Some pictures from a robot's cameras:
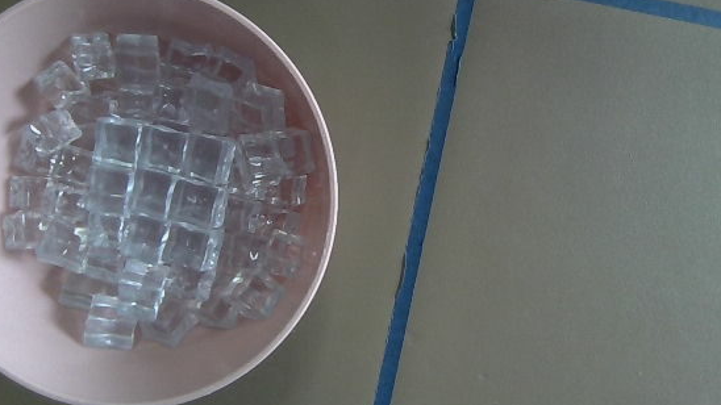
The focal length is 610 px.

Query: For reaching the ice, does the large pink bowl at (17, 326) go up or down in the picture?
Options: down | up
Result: up
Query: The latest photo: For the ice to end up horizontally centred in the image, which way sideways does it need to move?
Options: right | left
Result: right
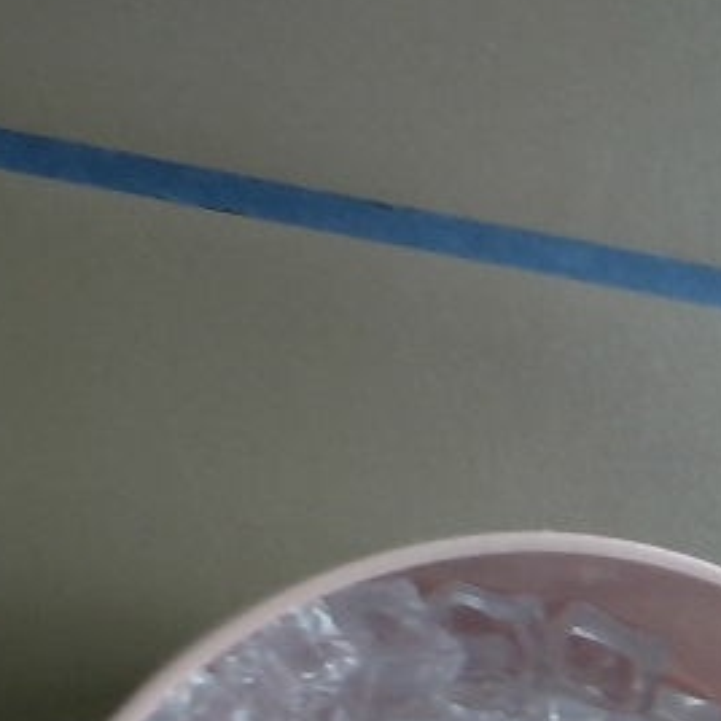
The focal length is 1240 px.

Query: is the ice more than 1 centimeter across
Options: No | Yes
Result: Yes
